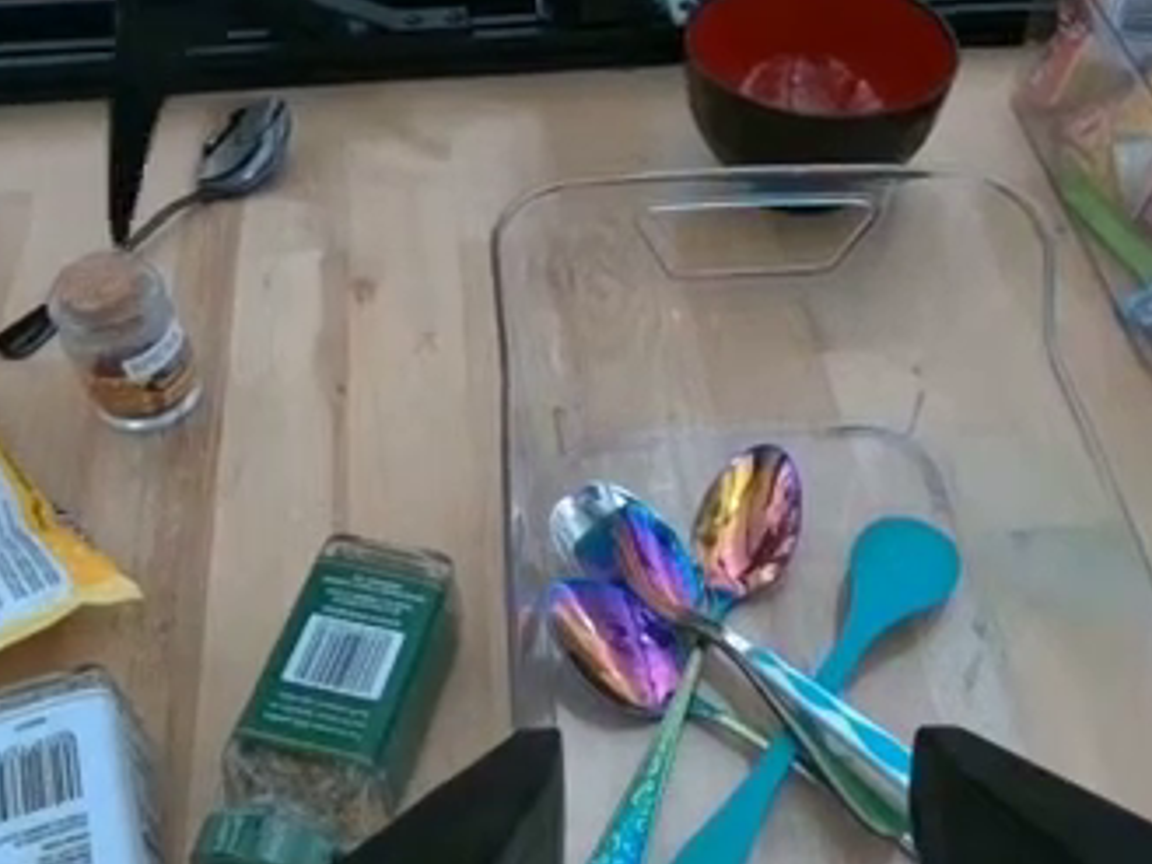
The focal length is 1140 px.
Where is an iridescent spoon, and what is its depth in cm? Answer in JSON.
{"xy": [747, 512], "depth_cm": 38.0}
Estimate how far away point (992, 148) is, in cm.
53.6
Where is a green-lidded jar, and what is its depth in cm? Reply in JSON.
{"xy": [320, 757], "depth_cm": 30.4}
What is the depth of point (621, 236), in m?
0.494
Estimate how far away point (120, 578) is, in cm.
36.3
